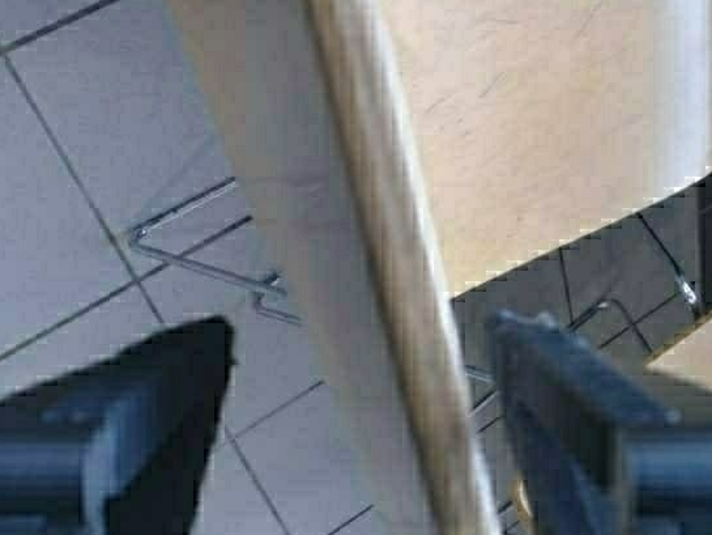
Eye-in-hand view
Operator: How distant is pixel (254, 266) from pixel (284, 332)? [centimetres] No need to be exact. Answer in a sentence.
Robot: Measured point to point, pixel (284, 332) and pixel (254, 266) are 10 cm apart.
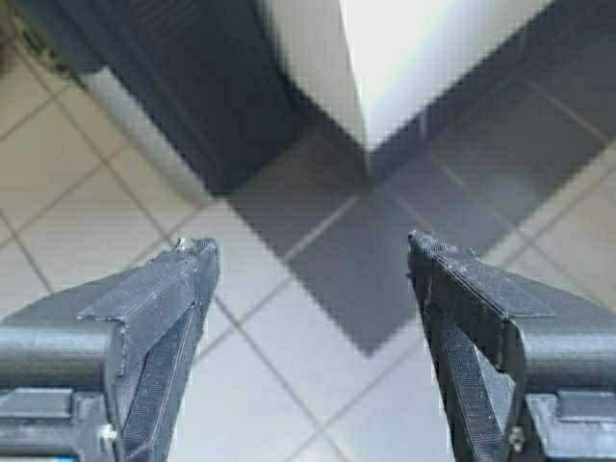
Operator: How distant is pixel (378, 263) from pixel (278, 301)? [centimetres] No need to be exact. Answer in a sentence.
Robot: Measured point to point, pixel (278, 301) and pixel (378, 263) are 23 cm apart.
